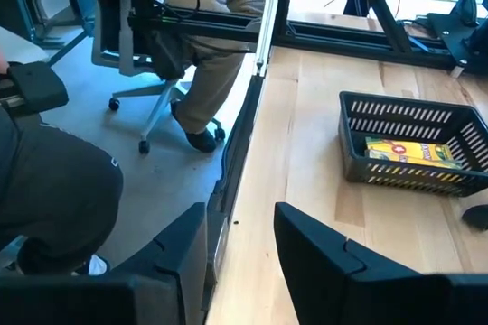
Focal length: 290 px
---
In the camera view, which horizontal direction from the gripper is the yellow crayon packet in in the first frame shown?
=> right
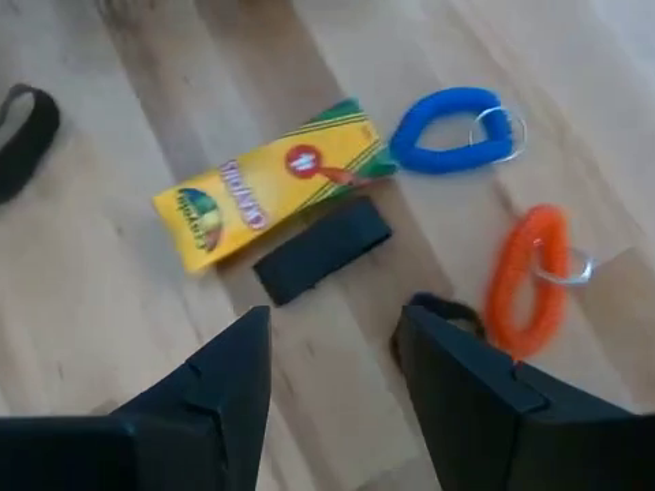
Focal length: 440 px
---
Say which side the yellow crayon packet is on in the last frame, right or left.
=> left
